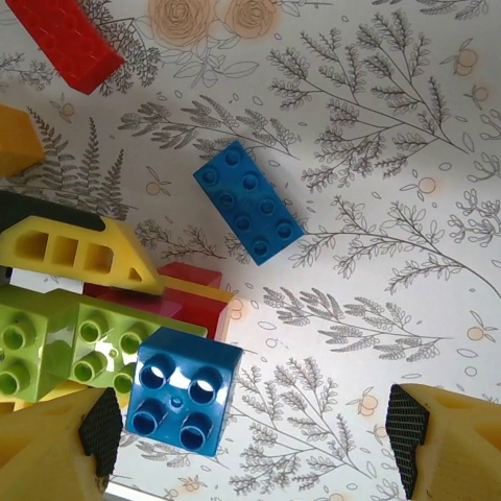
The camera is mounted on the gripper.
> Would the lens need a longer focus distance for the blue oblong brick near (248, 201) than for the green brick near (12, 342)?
yes
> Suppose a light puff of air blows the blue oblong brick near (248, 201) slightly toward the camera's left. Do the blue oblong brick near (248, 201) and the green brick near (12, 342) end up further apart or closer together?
closer together
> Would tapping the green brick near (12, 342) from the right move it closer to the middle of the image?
no
